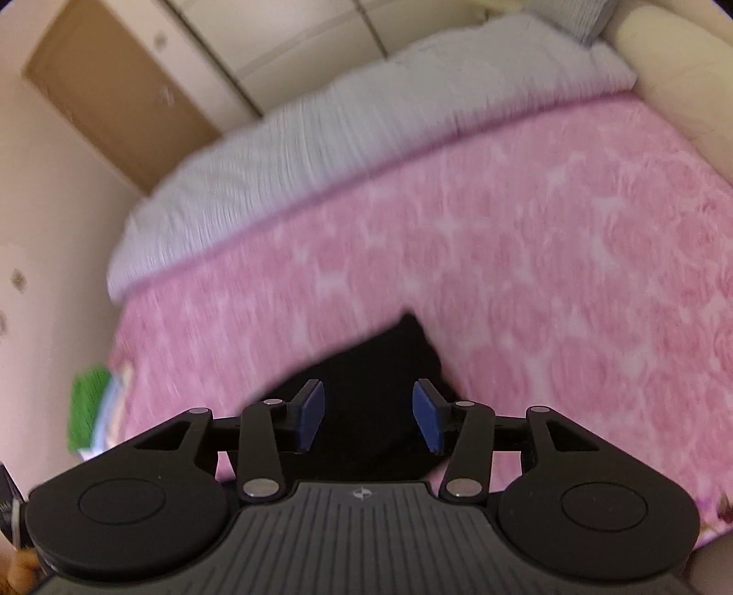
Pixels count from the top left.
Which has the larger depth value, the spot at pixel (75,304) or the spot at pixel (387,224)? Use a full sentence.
Of the spot at pixel (75,304) and the spot at pixel (387,224), the one with the larger depth is the spot at pixel (75,304).
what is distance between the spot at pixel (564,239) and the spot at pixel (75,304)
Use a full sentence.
The spot at pixel (75,304) lies at a distance from the spot at pixel (564,239) of about 7.9 feet.
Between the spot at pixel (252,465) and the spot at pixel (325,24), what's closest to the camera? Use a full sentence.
In the comparison between the spot at pixel (252,465) and the spot at pixel (325,24), the closer to the camera is the spot at pixel (252,465).
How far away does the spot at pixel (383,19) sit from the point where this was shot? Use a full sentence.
Relative to the camera, the spot at pixel (383,19) sits at a depth of 4.7 feet.
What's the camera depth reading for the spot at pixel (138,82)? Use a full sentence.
The camera sees the spot at pixel (138,82) at a depth of 4.8 feet.
